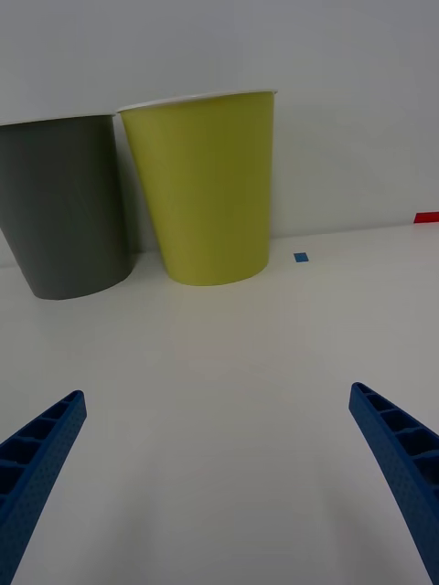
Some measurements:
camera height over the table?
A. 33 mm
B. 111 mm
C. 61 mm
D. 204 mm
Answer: D
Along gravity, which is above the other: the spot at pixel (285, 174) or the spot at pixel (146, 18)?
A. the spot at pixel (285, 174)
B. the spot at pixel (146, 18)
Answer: B
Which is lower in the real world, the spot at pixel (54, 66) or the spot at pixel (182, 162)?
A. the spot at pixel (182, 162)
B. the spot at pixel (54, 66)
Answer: A
